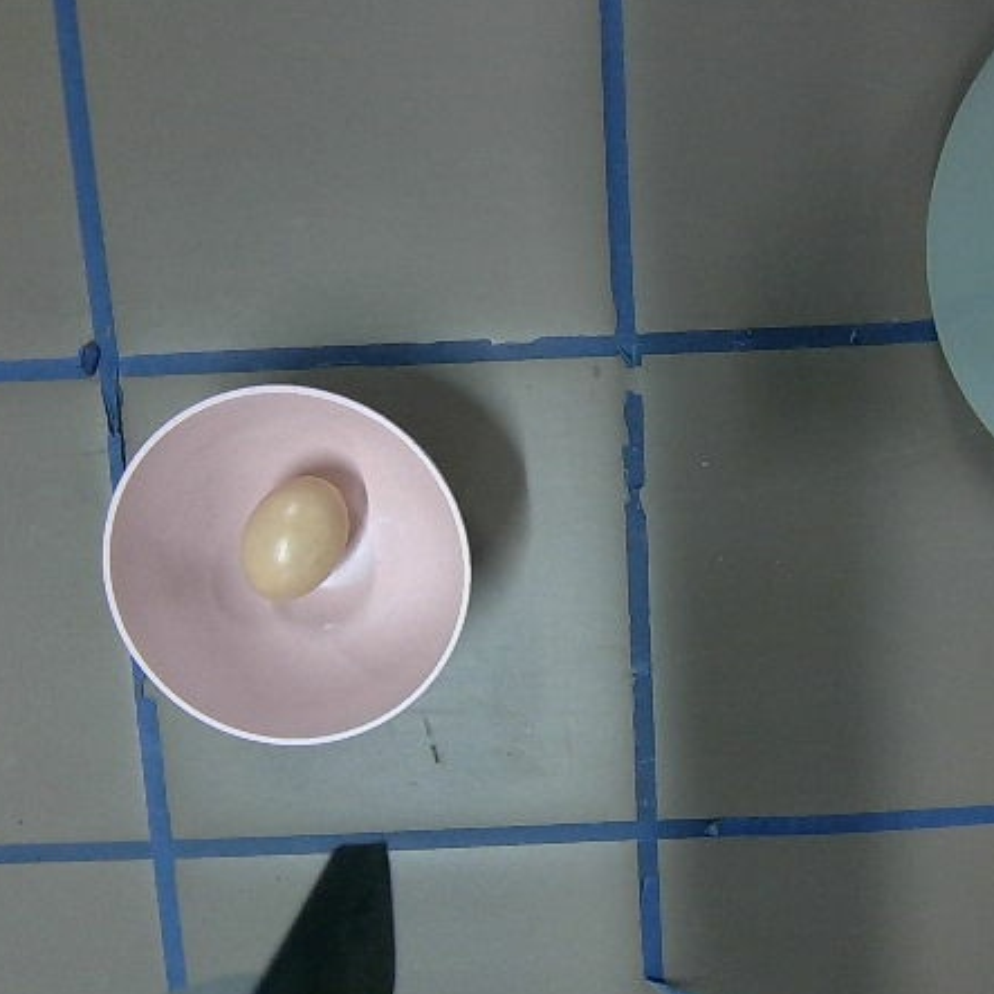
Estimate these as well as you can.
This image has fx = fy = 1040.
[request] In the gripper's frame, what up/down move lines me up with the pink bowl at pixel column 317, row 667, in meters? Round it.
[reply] Go 0.06 meters down.
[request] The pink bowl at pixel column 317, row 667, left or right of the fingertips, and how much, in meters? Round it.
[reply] Approximately 0.15 meters to the left.
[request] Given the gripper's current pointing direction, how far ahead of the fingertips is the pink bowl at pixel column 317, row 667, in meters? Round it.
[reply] That'd be 0.31 meters.
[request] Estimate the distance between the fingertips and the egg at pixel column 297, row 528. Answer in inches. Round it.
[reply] About 13 inches straight-line.
